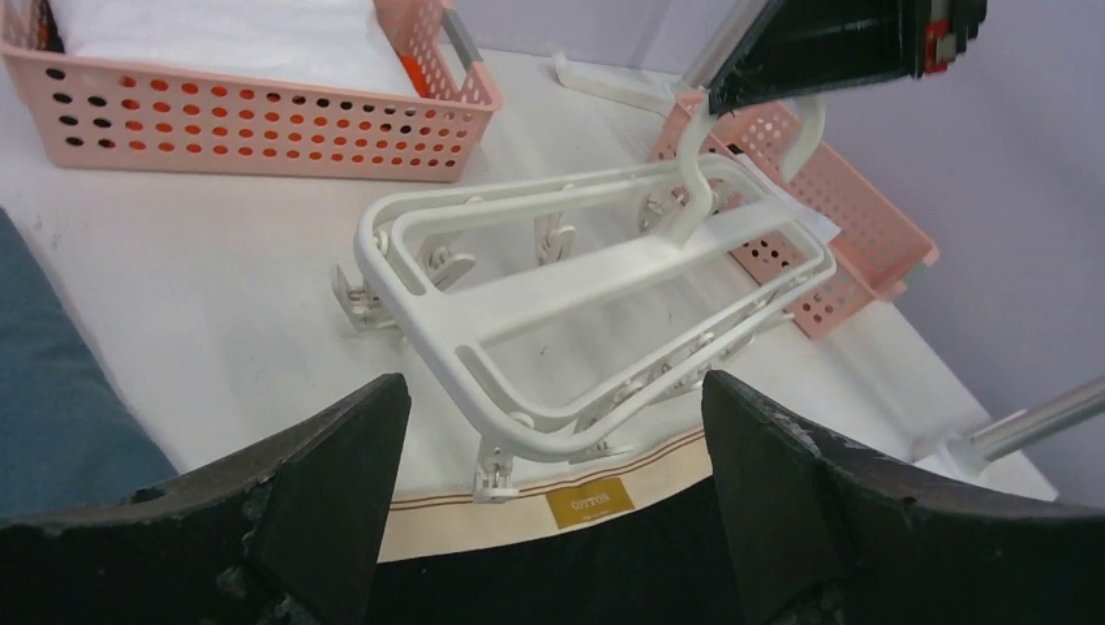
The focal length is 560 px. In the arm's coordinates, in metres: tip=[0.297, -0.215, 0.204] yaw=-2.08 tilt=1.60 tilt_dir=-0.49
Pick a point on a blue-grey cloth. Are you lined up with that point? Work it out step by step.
Blue-grey cloth: at (82, 456)
Going straight down, the gripper lands at: (405, 580)
Offset right in the picture ~ -0.144 m
Offset up in the picture ~ 0.025 m
Picture right, in the arm's axes = (cos(yaw), sin(yaw)) = (cos(-2.08), sin(-2.08)) = (-0.487, -0.873)
Picture up, in the arm's axes = (-sin(yaw), cos(yaw)) = (0.873, -0.487)
Move = offset right * picture right + offset up * picture up = -0.144 * (-0.487, -0.873) + 0.025 * (0.873, -0.487) = (0.092, 0.114) m
New position = tip + move = (0.297, -0.215) + (0.092, 0.114) = (0.389, -0.101) m
Length of the move = sqrt(0.092**2 + 0.114**2) = 0.146 m
Lined up (within 0.02 m)? 0.146 >= 0.02, so no
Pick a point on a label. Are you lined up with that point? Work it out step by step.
Label: at (596, 500)
Going straight down, the gripper lands at: (405, 580)
Offset right in the picture ~ 0.108 m
Offset up in the picture ~ 0.059 m
Picture right, in the arm's axes = (cos(yaw), sin(yaw)) = (cos(-2.08), sin(-2.08)) = (-0.487, -0.873)
Picture up, in the arm's axes = (-sin(yaw), cos(yaw)) = (0.873, -0.487)
Move = offset right * picture right + offset up * picture up = 0.108 * (-0.487, -0.873) + 0.059 * (0.873, -0.487) = (-0.001, -0.123) m
New position = tip + move = (0.297, -0.215) + (-0.001, -0.123) = (0.296, -0.338) m
Length of the move = sqrt((-0.001)**2 + (-0.123)**2) = 0.123 m
Lined up (within 0.02 m)? 0.123 >= 0.02, so no
